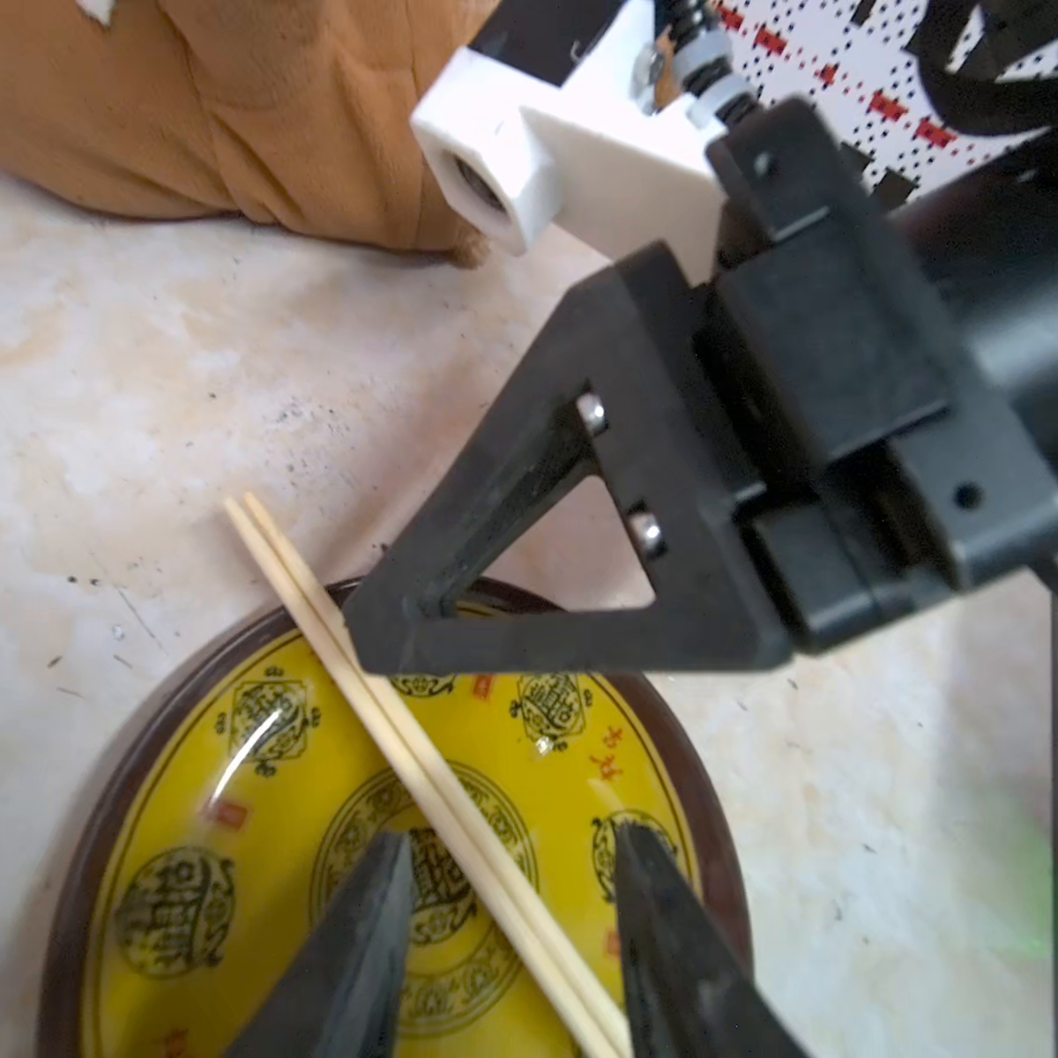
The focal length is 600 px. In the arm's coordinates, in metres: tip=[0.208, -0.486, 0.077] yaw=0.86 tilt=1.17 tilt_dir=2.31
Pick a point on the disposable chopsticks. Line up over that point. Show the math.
Disposable chopsticks: pixel (439, 801)
Going straight down, the gripper lands at: (440, 919)
Offset right in the picture ≈ -0.005 m
Offset up in the picture ≈ 0.020 m
Picture right, in the arm's axes = (cos(yaw), sin(yaw)) = (cos(0.86), sin(0.86)) = (0.652, 0.758)
Picture up, in the arm's axes = (-sin(yaw), cos(yaw)) = (-0.758, 0.652)
Move = offset right * picture right + offset up * picture up = -0.005 * (0.652, 0.758) + 0.020 * (-0.758, 0.652) = (-0.018, 0.009) m
Goal = tip + move = (0.208, -0.486) + (-0.018, 0.009) = (0.190, -0.477) m
Distance to move = sqrt((-0.018)^2 + 0.009^2) = 0.02012 m
Lined up before the move (within 0.02 m)? 0.02012 >= 0.02, so no
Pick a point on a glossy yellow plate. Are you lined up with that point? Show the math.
Glossy yellow plate: pixel (283, 808)
Going straight down, the gripper lands at: (440, 919)
Offset right in the picture ≈ -0.040 m
Offset up in the picture ≈ 0.019 m
Picture right, in the arm's axes = (cos(yaw), sin(yaw)) = (cos(0.86), sin(0.86)) = (0.652, 0.758)
Picture up, in the arm's axes = (-sin(yaw), cos(yaw)) = (-0.758, 0.652)
Move = offset right * picture right + offset up * picture up = -0.040 * (0.652, 0.758) + 0.019 * (-0.758, 0.652) = (-0.040, -0.018) m
Goal = tip + move = (0.208, -0.486) + (-0.040, -0.018) = (0.168, -0.504) m
Distance to move = sqrt((-0.040)^2 + (-0.018)^2) = 0.044 m
Lined up (within 0.02 m)? 0.044 >= 0.02, so no
